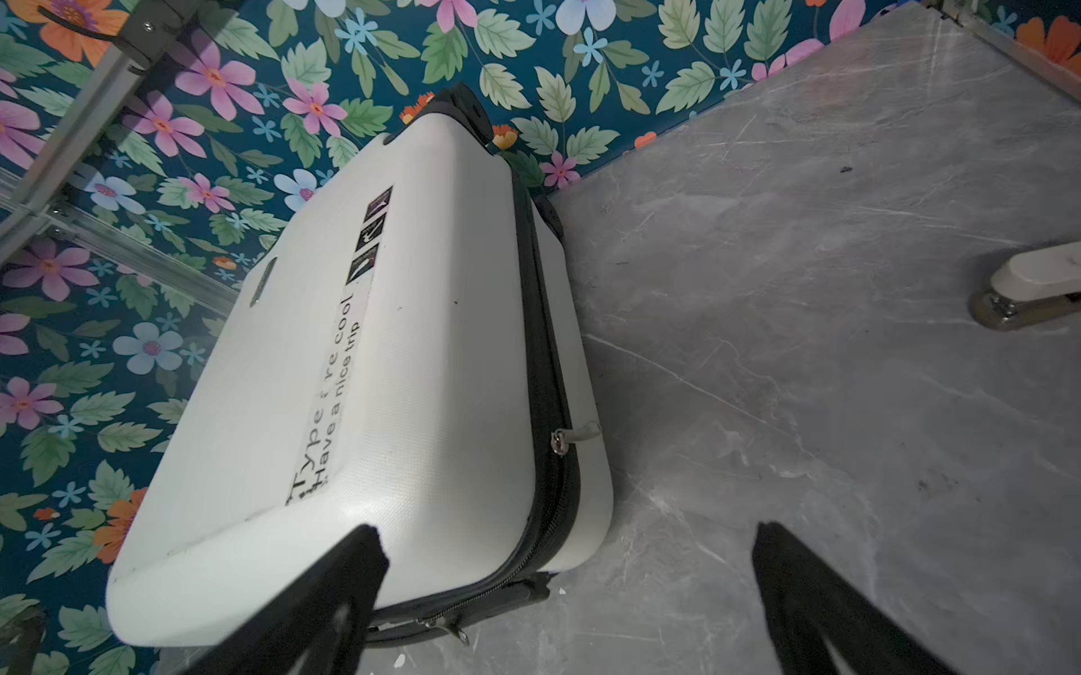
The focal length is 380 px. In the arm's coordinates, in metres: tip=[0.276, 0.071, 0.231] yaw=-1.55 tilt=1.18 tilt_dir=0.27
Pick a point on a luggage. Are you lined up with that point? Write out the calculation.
Luggage: pixel (409, 381)
Spot straight below the gripper: (738, 595)
Error right in the image ~ -0.088 m
Error up in the image ~ 0.073 m
Image right, in the arm's axes = (cos(yaw), sin(yaw)) = (cos(-1.55), sin(-1.55)) = (0.021, -1.000)
Image up, in the arm's axes = (-sin(yaw), cos(yaw)) = (1.000, 0.021)
Move = error right * image right + error up * image up = -0.088 * (0.021, -1.000) + 0.073 * (1.000, 0.021) = (0.071, 0.090) m
Goal = tip + move = (0.276, 0.071) + (0.071, 0.090) = (0.347, 0.161) m
Distance to move = sqrt(0.071**2 + 0.090**2) = 0.115 m
Lined up (within 0.02 m)? 0.115 >= 0.02, so no
